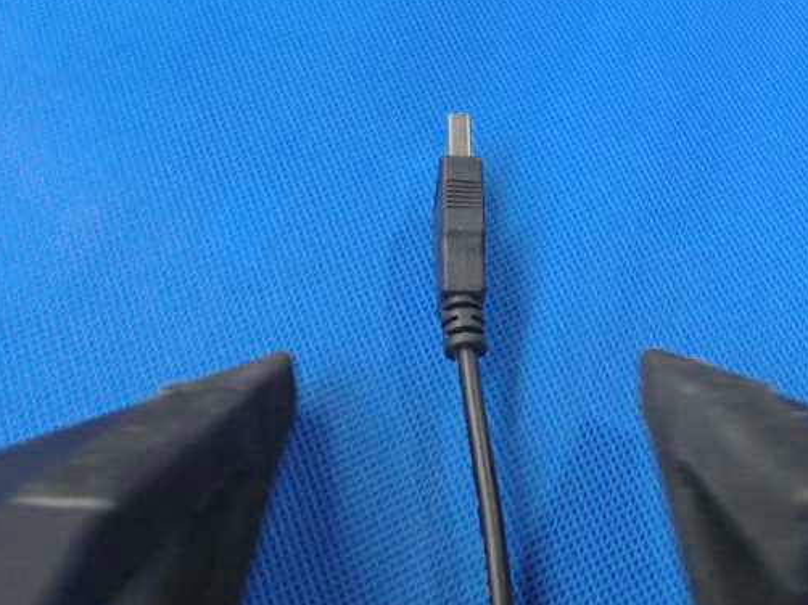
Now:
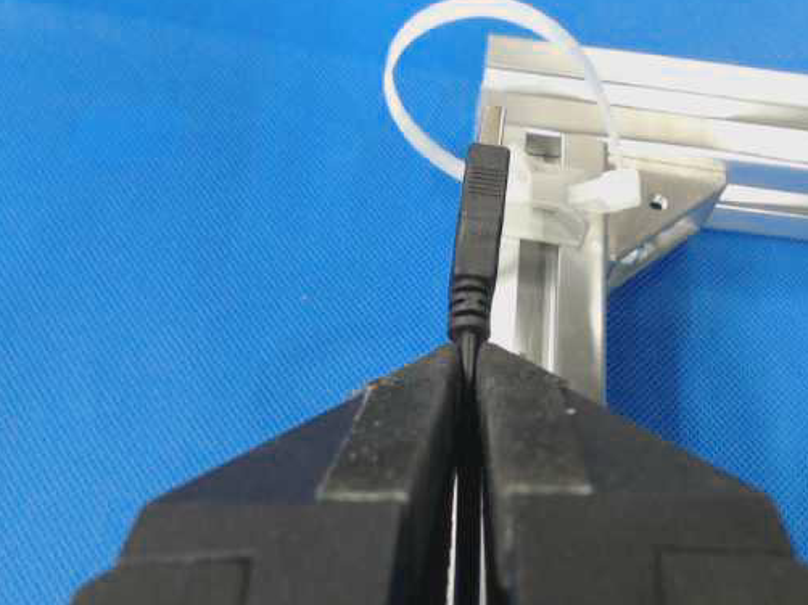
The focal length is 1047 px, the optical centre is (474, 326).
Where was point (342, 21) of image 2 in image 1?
out of view
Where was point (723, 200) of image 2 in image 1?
out of view
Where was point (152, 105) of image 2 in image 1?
out of view
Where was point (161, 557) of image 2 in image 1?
on the gripper
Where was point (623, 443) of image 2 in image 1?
on the gripper
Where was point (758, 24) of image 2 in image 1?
out of view
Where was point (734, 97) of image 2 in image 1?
out of view
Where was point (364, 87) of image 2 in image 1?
out of view
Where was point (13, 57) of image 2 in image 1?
out of view
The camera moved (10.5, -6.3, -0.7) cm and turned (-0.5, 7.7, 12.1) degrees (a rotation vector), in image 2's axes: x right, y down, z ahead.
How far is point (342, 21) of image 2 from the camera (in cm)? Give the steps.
In image 1: out of view, so can't triangulate
Depth: about 28.8 cm
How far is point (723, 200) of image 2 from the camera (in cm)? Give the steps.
In image 1: out of view, so can't triangulate
Depth: about 25.5 cm
